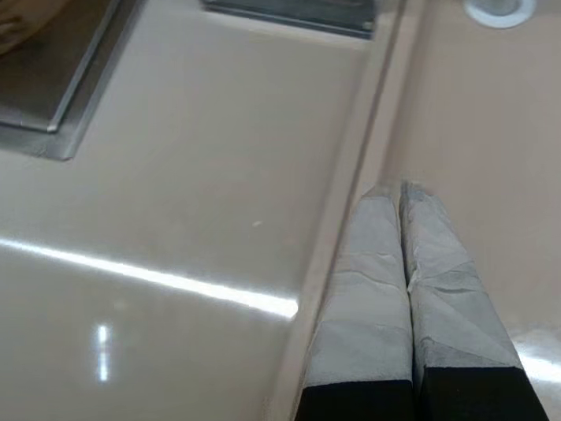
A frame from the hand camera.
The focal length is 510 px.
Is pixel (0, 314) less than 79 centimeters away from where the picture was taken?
yes
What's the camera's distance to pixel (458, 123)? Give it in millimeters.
387 millimeters
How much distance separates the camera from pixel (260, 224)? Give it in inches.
15.3 inches
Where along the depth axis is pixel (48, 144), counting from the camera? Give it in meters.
0.457 meters
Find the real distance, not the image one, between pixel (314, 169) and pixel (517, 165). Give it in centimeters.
15.2 centimeters
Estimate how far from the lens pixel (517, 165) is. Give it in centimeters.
36.3 centimeters
